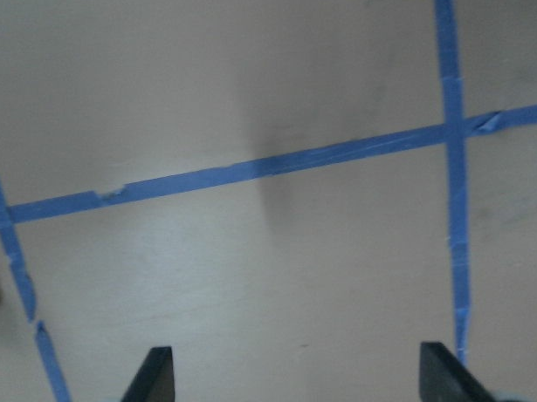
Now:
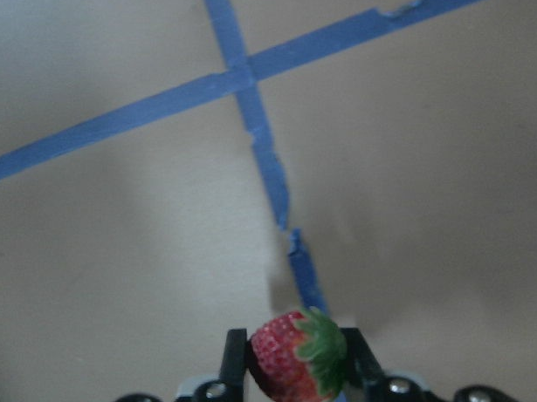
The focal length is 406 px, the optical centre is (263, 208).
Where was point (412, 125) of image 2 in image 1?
[116, 264]
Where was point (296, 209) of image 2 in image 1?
[41, 309]
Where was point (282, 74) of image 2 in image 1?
[31, 221]
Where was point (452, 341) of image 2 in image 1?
hidden
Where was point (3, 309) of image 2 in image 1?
out of view
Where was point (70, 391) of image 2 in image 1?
out of view
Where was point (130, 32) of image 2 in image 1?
out of view
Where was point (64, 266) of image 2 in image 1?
out of view
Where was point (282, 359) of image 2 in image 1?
out of view
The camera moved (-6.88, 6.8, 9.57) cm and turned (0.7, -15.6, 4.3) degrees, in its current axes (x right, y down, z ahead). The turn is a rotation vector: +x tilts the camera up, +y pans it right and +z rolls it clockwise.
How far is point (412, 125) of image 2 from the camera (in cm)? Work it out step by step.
Match in image 1: (116, 264)
Lens distortion: small
Corrected for the turn = (116, 264) rotated by (-0.7, 15.6, -4.3) degrees = (237, 272)
Parallax in x = 237 - 412 = -175 px
Pixels from centre = 237 - 263 = -26 px
Depth = (focal length · move right - pixels from centre · move ahead) / parallax = (406 · (-6.88) - (-26) · 9.57) / (-175) = (-2793.28 - (-248.82)) / (-175) = -2544.46 / (-175) = 14.5 cm
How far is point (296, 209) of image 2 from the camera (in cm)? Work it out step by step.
Match in image 1: (41, 309)
Lens distortion: small
Corrected for the turn = (41, 309) rotated by (-0.7, 15.6, -4.3) degrees = (175, 315)
Parallax in x = 175 - 296 = -121 px
Pixels from centre = 175 - 263 = -88 px
Depth = (focal length · move right - pixels from centre · move ahead) / parallax = (406 · (-6.88) - (-88) · 9.57) / (-121) = (-2793.28 - (-842.16)) / (-121) = -1951.12 / (-121) = 16.1 cm
